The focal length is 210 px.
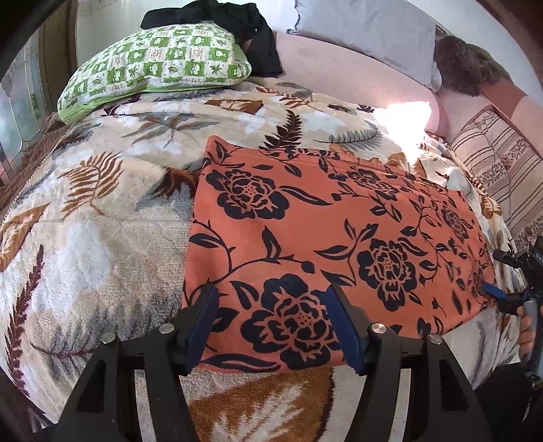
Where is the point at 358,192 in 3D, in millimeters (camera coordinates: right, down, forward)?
(101, -47, 222)

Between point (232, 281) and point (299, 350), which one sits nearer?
point (299, 350)

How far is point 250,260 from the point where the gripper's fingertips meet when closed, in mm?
32

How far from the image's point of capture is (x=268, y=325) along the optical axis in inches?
5.17

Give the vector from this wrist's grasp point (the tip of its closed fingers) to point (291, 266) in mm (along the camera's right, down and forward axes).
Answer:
(16, -10, 26)

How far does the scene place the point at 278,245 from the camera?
0.542 ft

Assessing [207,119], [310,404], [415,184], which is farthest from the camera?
[207,119]

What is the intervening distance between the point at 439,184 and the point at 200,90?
2.009 feet

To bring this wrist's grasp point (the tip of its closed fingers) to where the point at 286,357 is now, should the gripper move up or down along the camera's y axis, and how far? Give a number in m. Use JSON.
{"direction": "down", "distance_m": 0.046}

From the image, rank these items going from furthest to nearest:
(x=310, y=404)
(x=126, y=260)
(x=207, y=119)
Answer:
(x=207, y=119)
(x=126, y=260)
(x=310, y=404)

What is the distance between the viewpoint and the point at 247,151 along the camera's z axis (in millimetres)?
246

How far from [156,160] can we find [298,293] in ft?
0.818

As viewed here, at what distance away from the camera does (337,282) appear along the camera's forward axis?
0.508 ft

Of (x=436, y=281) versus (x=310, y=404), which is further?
(x=436, y=281)

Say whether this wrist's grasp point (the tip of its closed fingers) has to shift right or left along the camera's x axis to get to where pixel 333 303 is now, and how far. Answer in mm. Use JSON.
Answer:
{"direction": "right", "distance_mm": 34}

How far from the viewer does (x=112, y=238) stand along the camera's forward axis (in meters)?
0.159

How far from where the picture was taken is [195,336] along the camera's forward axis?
7.4 cm

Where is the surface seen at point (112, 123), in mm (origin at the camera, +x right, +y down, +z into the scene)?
(-334, -232, 298)

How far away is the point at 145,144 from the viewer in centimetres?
26.3

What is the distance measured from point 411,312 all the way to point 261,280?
142 millimetres

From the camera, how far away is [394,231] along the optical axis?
199 millimetres

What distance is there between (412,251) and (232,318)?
193 mm

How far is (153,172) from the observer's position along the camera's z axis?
0.218 m

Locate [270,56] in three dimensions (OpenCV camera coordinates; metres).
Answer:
(0.001, -0.481, 0.415)

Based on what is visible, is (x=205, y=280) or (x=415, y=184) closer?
(x=205, y=280)

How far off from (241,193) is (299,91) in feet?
1.511

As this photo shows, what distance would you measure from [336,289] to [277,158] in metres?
0.193
